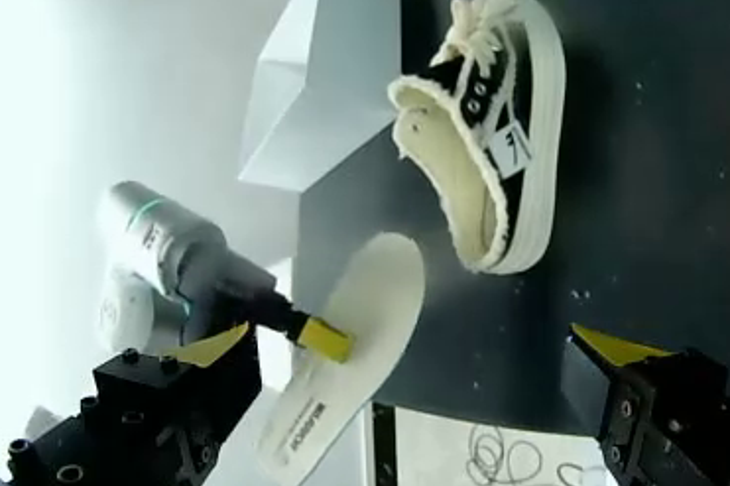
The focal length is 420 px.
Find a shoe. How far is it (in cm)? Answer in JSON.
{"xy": [479, 117], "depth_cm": 29.3}
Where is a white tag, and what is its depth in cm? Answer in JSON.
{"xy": [510, 150], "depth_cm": 30.3}
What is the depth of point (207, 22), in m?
1.635
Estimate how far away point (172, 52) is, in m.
1.528
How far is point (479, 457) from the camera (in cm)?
125.6
